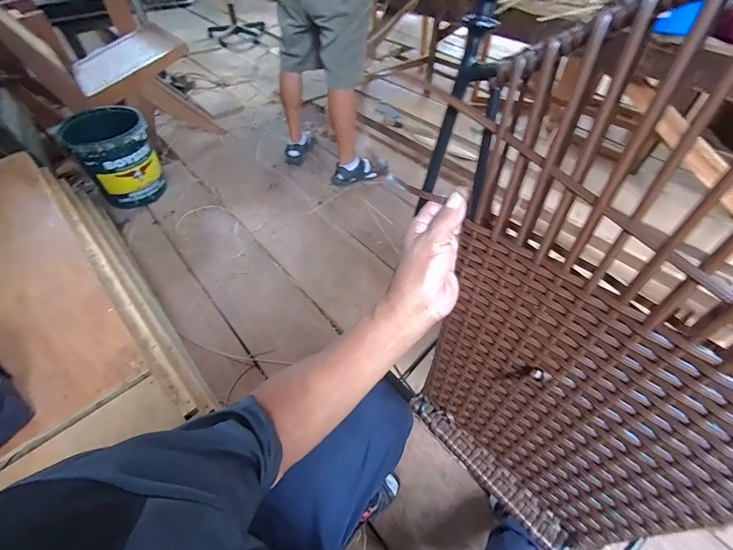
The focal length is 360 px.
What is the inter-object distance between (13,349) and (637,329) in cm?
108.0

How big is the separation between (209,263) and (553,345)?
1303mm

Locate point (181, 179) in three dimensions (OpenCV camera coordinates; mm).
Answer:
(-854, -441, 1654)

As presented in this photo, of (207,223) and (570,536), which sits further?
(207,223)

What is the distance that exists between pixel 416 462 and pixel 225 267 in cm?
93.9

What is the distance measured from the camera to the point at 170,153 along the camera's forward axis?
79.89 inches

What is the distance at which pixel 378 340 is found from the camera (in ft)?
1.11

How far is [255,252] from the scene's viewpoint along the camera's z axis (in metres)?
1.42

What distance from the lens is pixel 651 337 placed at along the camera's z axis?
24.5 cm

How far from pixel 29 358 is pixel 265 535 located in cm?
69.1

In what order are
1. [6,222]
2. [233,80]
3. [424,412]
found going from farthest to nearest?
[233,80] → [6,222] → [424,412]

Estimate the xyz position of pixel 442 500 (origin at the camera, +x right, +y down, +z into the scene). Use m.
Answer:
(0.183, 0.545, 0.867)

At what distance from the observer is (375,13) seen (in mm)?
1307

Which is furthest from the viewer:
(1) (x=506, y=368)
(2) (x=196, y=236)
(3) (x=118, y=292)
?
(2) (x=196, y=236)

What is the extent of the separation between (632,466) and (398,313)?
0.733ft

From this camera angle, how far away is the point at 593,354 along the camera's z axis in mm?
280

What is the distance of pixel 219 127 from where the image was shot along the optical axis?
218.7cm

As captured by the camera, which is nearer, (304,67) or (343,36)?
(343,36)

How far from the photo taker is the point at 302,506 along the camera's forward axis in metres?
0.44

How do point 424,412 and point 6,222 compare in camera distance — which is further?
point 6,222

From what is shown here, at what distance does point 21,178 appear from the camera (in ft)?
3.95

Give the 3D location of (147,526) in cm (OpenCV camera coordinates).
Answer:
(-10.7, 12.3, 17.5)

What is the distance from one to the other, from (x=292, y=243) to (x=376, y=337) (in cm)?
115.3
